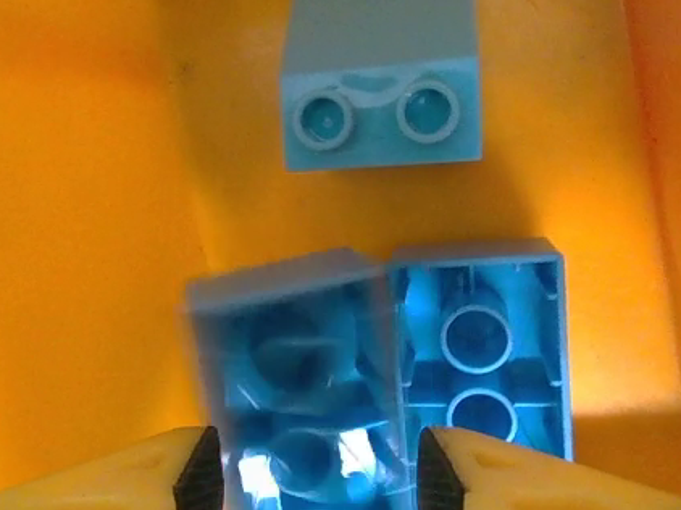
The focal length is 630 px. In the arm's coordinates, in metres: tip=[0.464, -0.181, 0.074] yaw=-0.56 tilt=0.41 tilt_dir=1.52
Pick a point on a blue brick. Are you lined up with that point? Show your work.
Blue brick: pixel (302, 436)
Spot straight below the gripper: (328, 436)
Gap right in the picture ~ -0.004 m
Gap up in the picture ~ 0.000 m
Picture right, in the arm's axes = (cos(yaw), sin(yaw)) = (cos(-0.56), sin(-0.56)) = (0.847, -0.531)
Picture up, in the arm's axes = (-sin(yaw), cos(yaw)) = (0.531, 0.847)
Move = gap right * picture right + gap up * picture up = -0.004 * (0.847, -0.531) + 0.000 * (0.531, 0.847) = (-0.003, 0.002) m
New position = tip + move = (0.464, -0.181) + (-0.003, 0.002) = (0.461, -0.179) m
Distance to move = sqrt((-0.003)**2 + 0.002**2) = 0.004 m
Lined up (within 0.02 m)? 0.004 < 0.02, so yes
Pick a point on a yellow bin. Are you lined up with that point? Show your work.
Yellow bin: pixel (28, 160)
Spot straight below the gripper: (328, 436)
Gap right in the picture ~ -0.043 m
Gap up in the picture ~ 0.045 m
Picture right, in the arm's axes = (cos(yaw), sin(yaw)) = (cos(-0.56), sin(-0.56)) = (0.847, -0.531)
Picture up, in the arm's axes = (-sin(yaw), cos(yaw)) = (0.531, 0.847)
Move = gap right * picture right + gap up * picture up = -0.043 * (0.847, -0.531) + 0.045 * (0.531, 0.847) = (-0.013, 0.061) m
New position = tip + move = (0.464, -0.181) + (-0.013, 0.061) = (0.451, -0.120) m
Distance to move = sqrt((-0.013)**2 + 0.061**2) = 0.062 m
Lined up (within 0.02 m)? 0.062 >= 0.02, so no
